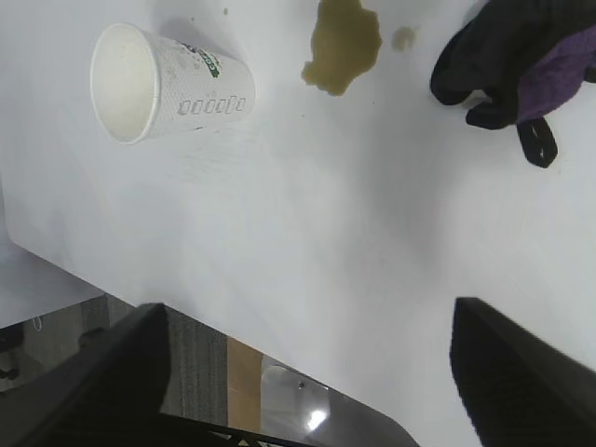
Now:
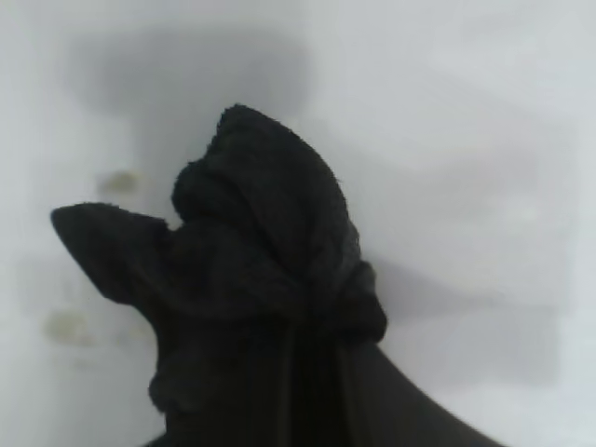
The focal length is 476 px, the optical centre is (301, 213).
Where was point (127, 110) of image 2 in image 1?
out of view
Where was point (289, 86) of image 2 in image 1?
out of view
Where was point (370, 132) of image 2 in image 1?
out of view
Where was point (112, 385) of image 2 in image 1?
[336, 96]
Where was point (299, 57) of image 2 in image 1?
out of view
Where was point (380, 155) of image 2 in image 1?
out of view
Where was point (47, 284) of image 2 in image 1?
[303, 52]
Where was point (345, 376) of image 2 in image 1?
on the gripper
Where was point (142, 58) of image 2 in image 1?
out of view
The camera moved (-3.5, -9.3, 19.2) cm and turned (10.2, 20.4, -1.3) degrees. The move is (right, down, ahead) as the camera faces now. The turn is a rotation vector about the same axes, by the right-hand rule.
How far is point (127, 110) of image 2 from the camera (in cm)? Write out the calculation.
Match in image 1: out of view, so can't triangulate
Estimated depth ~ 18.1 cm
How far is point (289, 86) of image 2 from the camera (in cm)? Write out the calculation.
Match in image 1: out of view, so can't triangulate
Estimated depth ~ 16.8 cm
